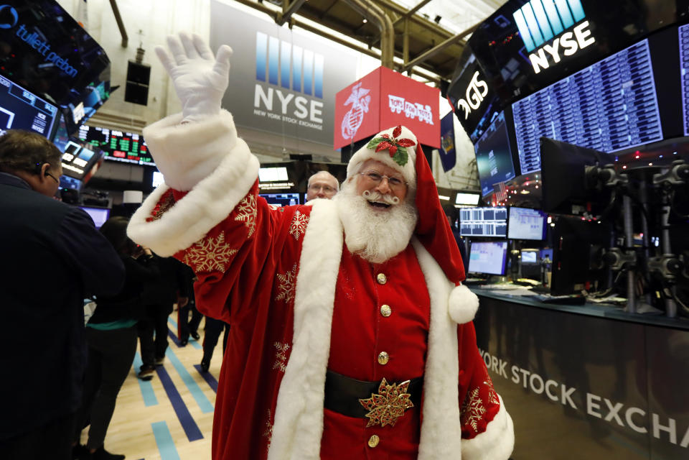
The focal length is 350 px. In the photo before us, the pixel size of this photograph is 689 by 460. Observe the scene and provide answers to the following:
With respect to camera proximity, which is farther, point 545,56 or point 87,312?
point 545,56

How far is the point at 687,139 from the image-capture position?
261 cm

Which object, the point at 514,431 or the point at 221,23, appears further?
the point at 221,23

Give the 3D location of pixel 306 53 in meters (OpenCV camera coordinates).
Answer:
(-0.76, -3.51, 6.91)

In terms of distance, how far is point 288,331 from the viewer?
108cm

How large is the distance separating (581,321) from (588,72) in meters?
2.46

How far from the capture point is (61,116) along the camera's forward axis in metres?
3.77

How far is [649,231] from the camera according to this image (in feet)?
6.56

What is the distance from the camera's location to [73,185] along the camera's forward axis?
4879mm

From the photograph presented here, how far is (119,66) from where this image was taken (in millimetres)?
6977

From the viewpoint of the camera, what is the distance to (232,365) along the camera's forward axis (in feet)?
3.59

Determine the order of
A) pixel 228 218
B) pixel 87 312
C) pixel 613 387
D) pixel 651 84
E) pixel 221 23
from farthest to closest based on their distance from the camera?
pixel 221 23
pixel 651 84
pixel 87 312
pixel 613 387
pixel 228 218

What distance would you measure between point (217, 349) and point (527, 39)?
5344 mm

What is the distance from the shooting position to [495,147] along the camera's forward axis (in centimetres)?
457

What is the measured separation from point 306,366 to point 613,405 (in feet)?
5.64

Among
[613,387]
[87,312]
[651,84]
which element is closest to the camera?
[613,387]

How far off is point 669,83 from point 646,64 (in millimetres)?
243

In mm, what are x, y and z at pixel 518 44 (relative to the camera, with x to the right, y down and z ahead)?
(1845, -1967, 3680)

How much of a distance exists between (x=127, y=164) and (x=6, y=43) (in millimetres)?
4295

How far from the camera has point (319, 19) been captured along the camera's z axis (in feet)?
20.2

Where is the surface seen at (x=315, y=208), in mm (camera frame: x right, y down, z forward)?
(-105, -77, 1260)

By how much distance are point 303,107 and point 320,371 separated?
6.75 metres
